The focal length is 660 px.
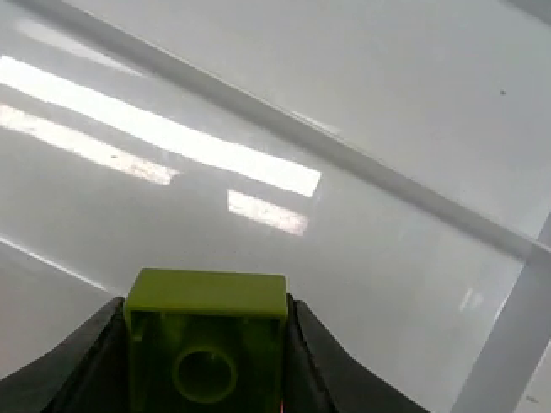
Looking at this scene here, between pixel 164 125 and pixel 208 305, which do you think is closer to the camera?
pixel 208 305

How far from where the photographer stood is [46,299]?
224mm

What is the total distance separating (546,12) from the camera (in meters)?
0.240

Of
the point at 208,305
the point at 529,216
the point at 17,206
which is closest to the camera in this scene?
the point at 208,305

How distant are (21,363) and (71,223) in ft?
0.172

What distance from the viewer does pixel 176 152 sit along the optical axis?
23.0cm

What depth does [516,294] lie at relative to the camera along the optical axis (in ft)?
0.795

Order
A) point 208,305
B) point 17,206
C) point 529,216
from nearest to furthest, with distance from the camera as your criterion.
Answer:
point 208,305
point 17,206
point 529,216

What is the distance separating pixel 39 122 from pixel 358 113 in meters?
0.111

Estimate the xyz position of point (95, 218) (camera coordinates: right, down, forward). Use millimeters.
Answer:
(-63, 4, 226)

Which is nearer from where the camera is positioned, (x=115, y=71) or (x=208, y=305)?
(x=208, y=305)

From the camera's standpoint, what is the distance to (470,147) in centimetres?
24.3

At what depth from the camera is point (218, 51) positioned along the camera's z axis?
232 millimetres

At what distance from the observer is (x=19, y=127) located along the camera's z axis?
223mm

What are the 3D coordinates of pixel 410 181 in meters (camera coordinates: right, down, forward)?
(0.048, -0.009, 0.239)

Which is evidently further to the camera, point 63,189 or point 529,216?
point 529,216

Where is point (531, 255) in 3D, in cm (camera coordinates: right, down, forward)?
(9.2, 1.8, 24.2)

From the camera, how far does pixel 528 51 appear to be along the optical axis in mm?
246

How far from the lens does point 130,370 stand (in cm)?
12.9

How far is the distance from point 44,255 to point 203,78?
82 millimetres

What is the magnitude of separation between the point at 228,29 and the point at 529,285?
0.139 m

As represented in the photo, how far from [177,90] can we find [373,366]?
0.121 meters

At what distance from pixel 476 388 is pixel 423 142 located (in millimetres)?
90
